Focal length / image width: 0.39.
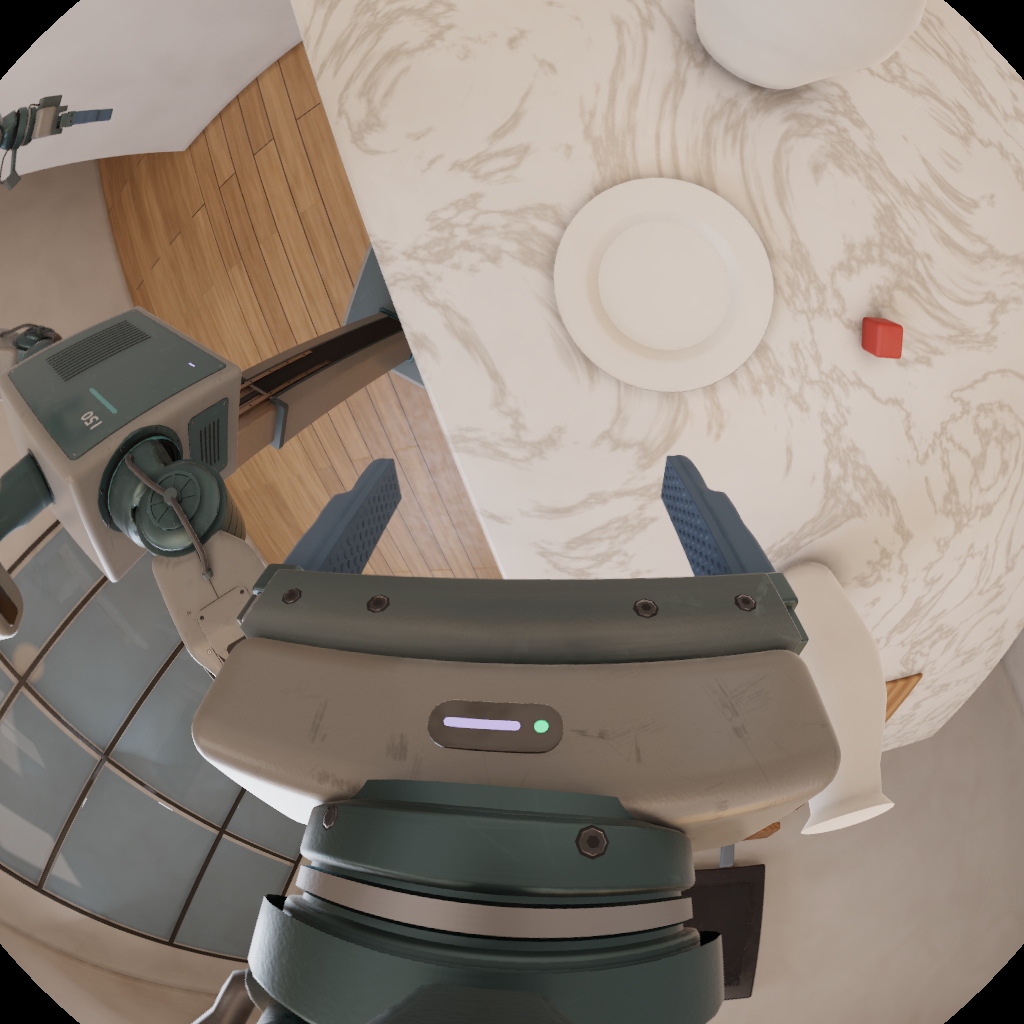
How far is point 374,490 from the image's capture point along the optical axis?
143 mm

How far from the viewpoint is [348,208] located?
3.867 ft

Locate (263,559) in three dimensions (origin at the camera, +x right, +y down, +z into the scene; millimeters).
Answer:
(-1931, 369, 2718)

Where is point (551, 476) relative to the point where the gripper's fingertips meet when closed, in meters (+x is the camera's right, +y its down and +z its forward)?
(0.051, -0.037, 0.425)

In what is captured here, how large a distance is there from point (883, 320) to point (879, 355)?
0.162 ft

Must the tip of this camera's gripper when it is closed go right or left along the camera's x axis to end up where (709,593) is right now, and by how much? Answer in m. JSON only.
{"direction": "right", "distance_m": 0.031}

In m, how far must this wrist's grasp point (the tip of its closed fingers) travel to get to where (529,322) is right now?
0.371

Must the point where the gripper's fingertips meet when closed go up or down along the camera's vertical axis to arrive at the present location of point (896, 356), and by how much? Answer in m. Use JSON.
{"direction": "up", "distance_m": 0.175}

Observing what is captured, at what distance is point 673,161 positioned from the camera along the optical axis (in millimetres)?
301

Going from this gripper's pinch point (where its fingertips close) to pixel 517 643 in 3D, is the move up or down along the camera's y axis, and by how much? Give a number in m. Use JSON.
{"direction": "down", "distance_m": 0.036}

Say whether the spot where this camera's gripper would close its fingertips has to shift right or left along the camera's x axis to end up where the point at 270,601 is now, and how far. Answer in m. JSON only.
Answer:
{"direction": "left", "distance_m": 0.058}

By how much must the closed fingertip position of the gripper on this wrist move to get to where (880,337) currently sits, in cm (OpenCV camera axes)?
(42.8, -19.1, 13.9)

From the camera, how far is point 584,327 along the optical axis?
435 millimetres

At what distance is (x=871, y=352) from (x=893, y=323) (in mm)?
51

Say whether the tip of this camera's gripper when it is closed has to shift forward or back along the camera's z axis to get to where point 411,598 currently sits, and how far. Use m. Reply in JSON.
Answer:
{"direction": "back", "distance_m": 0.088}

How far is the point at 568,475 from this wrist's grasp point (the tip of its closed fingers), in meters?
0.426

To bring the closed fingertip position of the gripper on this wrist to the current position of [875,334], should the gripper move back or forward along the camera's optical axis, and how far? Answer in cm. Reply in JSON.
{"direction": "forward", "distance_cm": 14.5}

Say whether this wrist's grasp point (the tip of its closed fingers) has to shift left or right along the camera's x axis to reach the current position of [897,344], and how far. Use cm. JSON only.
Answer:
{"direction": "right", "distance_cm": 45.7}

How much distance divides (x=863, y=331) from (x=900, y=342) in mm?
53

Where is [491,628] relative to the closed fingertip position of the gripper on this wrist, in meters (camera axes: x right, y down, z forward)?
(-0.010, 0.035, -0.095)
